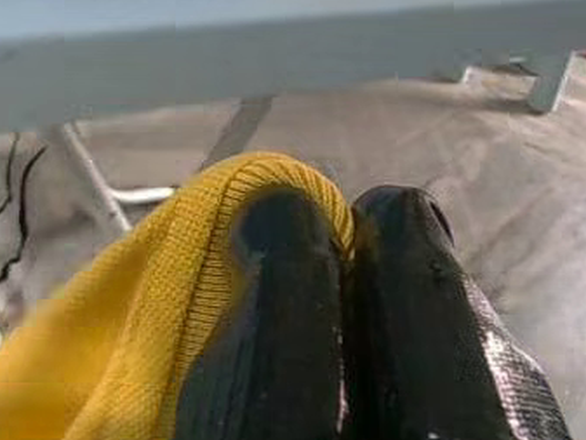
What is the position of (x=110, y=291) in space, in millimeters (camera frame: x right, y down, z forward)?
(-28, 11, 107)

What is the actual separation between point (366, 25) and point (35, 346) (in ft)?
0.893

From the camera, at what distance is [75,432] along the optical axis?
9.5 centimetres

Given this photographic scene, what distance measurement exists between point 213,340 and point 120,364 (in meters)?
0.030

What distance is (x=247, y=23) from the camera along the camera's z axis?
12.09 inches

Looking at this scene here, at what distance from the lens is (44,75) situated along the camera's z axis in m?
0.271

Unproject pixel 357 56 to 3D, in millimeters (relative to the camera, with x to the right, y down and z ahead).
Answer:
(32, -82, 352)

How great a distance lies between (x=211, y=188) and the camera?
0.098m

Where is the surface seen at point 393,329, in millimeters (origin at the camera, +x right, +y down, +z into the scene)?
(10, 10, 67)

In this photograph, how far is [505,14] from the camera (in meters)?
0.404

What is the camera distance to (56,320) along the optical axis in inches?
4.33

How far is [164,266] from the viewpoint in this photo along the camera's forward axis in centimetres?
9.8

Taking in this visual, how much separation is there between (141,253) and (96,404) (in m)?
0.022

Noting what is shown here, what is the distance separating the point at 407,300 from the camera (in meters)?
0.069

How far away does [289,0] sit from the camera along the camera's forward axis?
0.328 metres

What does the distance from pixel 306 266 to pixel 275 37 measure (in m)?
0.259

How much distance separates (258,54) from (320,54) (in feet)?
0.117
